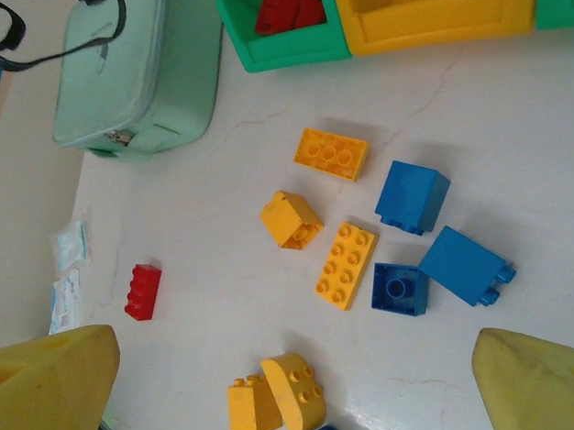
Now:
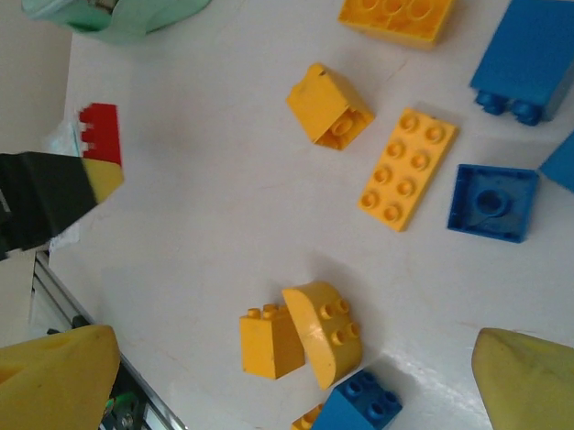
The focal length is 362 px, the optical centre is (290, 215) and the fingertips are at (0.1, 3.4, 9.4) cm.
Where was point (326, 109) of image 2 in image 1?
[287, 223]
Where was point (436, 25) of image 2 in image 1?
[355, 170]
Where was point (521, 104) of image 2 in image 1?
[405, 225]
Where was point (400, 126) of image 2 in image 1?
[339, 234]
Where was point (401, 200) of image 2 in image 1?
[343, 287]
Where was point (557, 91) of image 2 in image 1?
[423, 217]
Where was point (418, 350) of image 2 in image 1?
[365, 404]
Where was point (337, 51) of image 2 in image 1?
[296, 179]
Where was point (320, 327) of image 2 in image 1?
[290, 389]
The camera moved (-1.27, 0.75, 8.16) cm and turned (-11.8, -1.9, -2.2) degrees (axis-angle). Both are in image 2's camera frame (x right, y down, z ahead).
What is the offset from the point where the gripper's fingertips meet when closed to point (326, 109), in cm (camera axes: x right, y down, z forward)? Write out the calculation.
Match in image 1: (287, 223)
Lens distortion: small
With the camera's turn undone = (287, 223) rotated by (11.8, 1.9, 2.2) degrees = (300, 148)
Disparity in y = 148 - 109 = 39 px
Pixels from centre = 148 - 215 = -67 px
Depth = (focal length × move down - pixels from centre × move ahead) / disparity = (362 × 0.75 - (-67) × 8.16) / 39 = (271.5 - (-546.72)) / 39 = 818.22 / 39 = 21.0 cm
Right of the camera = (x - centre x) × depth / focal length = (326 - 290) × 21.0 / 362 = 2.1 cm
Down from the camera = (y - centre y) × depth / focal length = (109 - 215) × 21.0 / 362 = -6.1 cm
From the fingertips = (right, down, depth) - fingertips = (2.1, -6.1, 21.0) - (0.1, 3.4, 9.4) = (2.0, -9.5, 11.6) cm
Would the fingertips close on that exact spot? no
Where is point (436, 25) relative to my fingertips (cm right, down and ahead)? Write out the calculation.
Match in image 1: (355, 170)
Lens distortion: small
With the camera's turn undone = (355, 170) rotated by (11.8, 1.9, 2.2) degrees = (374, 94)
Disparity in y = 94 - 25 = 69 px
Pixels from centre = 94 - 215 = -121 px
Depth = (focal length × move down - pixels from centre × move ahead) / disparity = (362 × 0.75 - (-121) × 8.16) / 69 = (271.5 - (-987.36)) / 69 = 1258.86 / 69 = 18.2 cm
Right of the camera ≈ 7.5 cm
Down from the camera ≈ -9.7 cm
From the fingertips = (right, down, depth) - fingertips = (7.5, -9.7, 18.2) - (0.1, 3.4, 9.4) = (7.4, -13.1, 8.8) cm
Would the fingertips close on that exact spot? no
